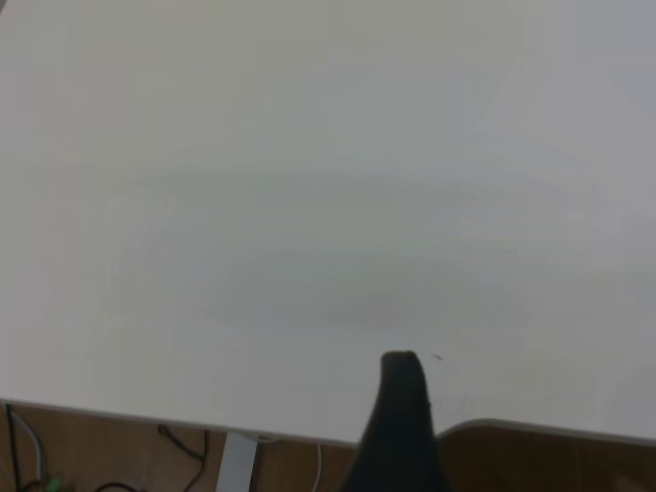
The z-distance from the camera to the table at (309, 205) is 17.3 inches.
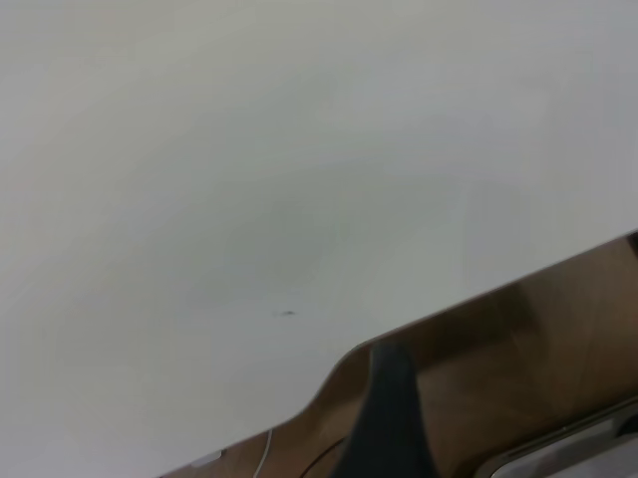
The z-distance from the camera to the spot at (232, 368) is 13.9 inches.
